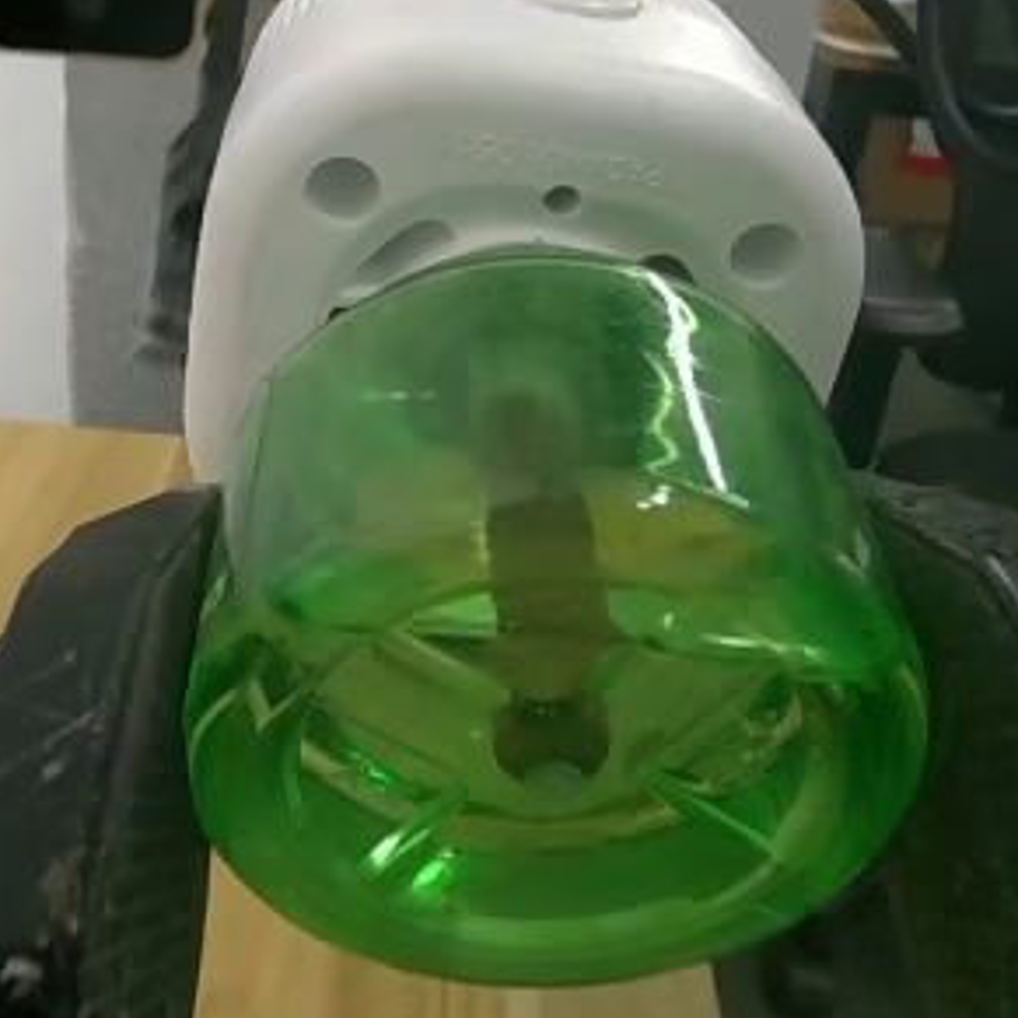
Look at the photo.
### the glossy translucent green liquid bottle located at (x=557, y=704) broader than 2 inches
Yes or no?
no

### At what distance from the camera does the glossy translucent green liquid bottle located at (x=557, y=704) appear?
about 3 inches

